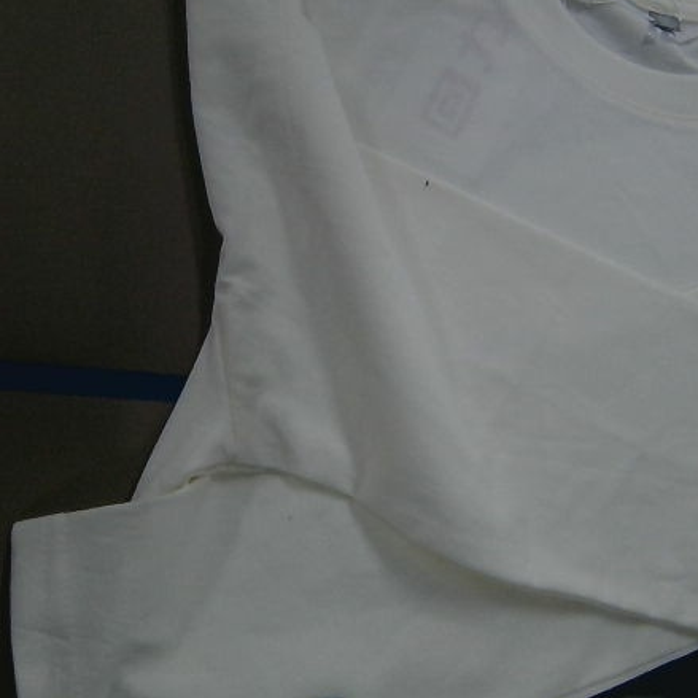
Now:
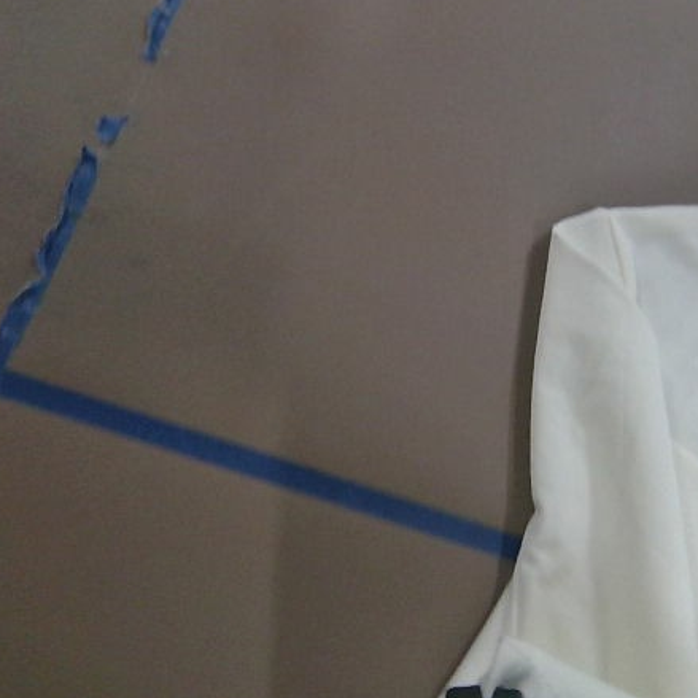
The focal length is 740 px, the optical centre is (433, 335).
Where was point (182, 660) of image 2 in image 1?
out of view
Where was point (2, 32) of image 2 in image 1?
out of view
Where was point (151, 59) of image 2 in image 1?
out of view
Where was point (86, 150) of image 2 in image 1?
out of view
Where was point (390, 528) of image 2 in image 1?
[14, 402]
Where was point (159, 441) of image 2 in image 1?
out of view
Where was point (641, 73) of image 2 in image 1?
out of view
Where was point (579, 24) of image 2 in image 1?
out of view
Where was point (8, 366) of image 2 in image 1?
out of view
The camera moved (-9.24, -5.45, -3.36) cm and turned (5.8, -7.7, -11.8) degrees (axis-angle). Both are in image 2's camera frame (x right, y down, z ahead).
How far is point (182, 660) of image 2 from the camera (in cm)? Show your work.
In image 1: out of view, so can't triangulate
Depth ≈ 26.6 cm
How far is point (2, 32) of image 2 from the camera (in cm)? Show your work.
In image 1: out of view, so can't triangulate
Depth ≈ 30.6 cm
